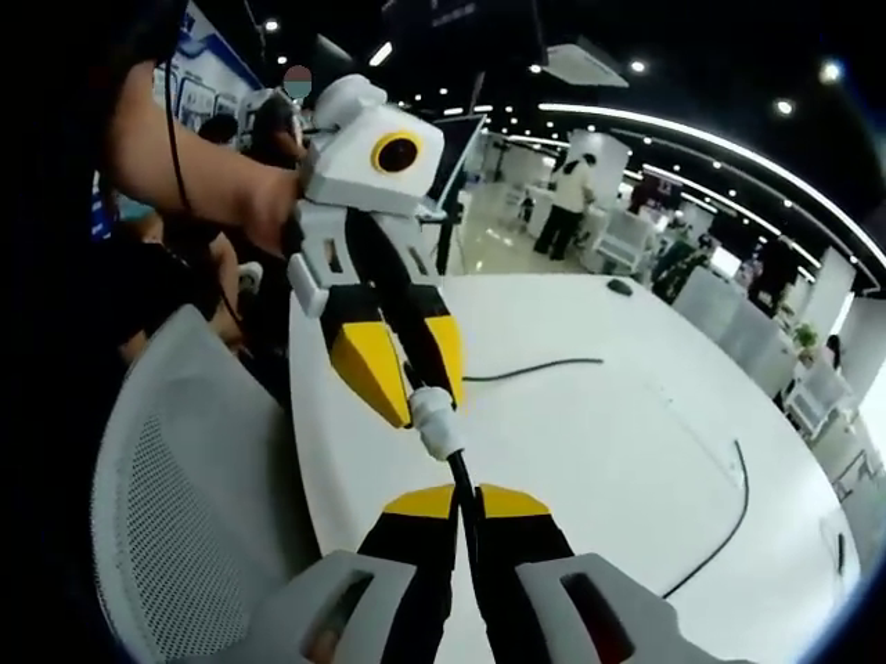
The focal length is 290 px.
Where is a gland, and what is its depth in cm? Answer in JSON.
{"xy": [432, 419], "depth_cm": 12.1}
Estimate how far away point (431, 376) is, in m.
0.145
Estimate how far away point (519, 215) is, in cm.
419.6
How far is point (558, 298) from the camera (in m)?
0.706
